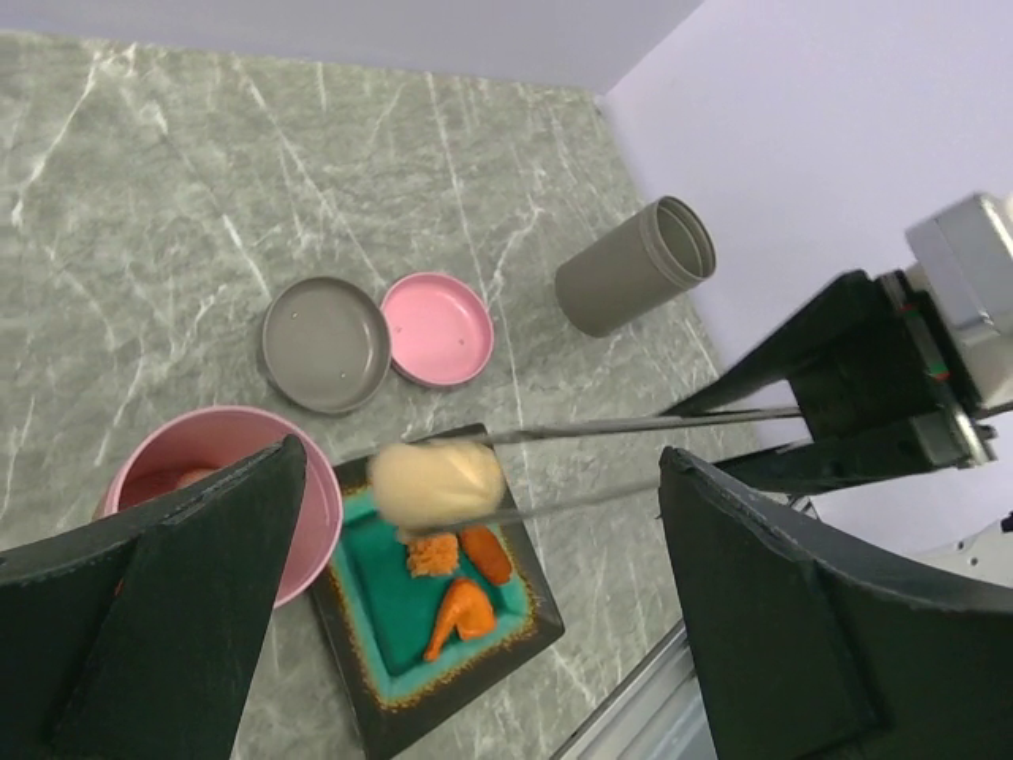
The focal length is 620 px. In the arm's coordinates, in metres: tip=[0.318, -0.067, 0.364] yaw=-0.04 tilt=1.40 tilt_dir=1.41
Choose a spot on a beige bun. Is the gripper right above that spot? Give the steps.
Beige bun: pixel (440, 482)
Going straight down, the gripper lands at: (183, 608)
Error right in the picture ≈ 0.031 m
Error up in the picture ≈ 0.019 m
Picture right, in the arm's axes = (cos(yaw), sin(yaw)) = (cos(-0.04), sin(-0.04)) = (0.999, -0.040)
Picture up, in the arm's axes = (-sin(yaw), cos(yaw)) = (0.040, 0.999)
Move = error right * picture right + error up * picture up = 0.031 * (0.999, -0.040) + 0.019 * (0.040, 0.999) = (0.032, 0.018) m
Goal = tip + move = (0.318, -0.067) + (0.032, 0.018) = (0.350, -0.049) m
Distance to move = sqrt(0.032^2 + 0.018^2) = 0.037 m
Lined up (within 0.02 m)? 0.037 >= 0.02, so no
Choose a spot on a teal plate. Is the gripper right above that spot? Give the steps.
Teal plate: pixel (377, 610)
Going straight down, the gripper lands at: (183, 608)
Error right in the picture ≈ 0.135 m
Error up in the picture ≈ 0.010 m
Picture right, in the arm's axes = (cos(yaw), sin(yaw)) = (cos(-0.04), sin(-0.04)) = (0.999, -0.040)
Picture up, in the arm's axes = (-sin(yaw), cos(yaw)) = (0.040, 0.999)
Move = error right * picture right + error up * picture up = 0.135 * (0.999, -0.040) + 0.010 * (0.040, 0.999) = (0.135, 0.005) m
Goal = tip + move = (0.318, -0.067) + (0.135, 0.005) = (0.453, -0.062) m
Distance to move = sqrt(0.135^2 + 0.005^2) = 0.135 m
Lined up (within 0.02 m)? 0.135 >= 0.02, so no
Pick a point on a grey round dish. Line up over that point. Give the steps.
Grey round dish: pixel (325, 339)
Going straight down, the gripper lands at: (183, 608)
Error right in the picture ≈ 0.056 m
Error up in the picture ≈ 0.218 m
Picture right, in the arm's axes = (cos(yaw), sin(yaw)) = (cos(-0.04), sin(-0.04)) = (0.999, -0.040)
Picture up, in the arm's axes = (-sin(yaw), cos(yaw)) = (0.040, 0.999)
Move = error right * picture right + error up * picture up = 0.056 * (0.999, -0.040) + 0.218 * (0.040, 0.999) = (0.065, 0.216) m
Goal = tip + move = (0.318, -0.067) + (0.065, 0.216) = (0.383, 0.149) m
Distance to move = sqrt(0.065^2 + 0.216^2) = 0.226 m
Lined up before moving (within 0.02 m)? 0.226 >= 0.02, so no
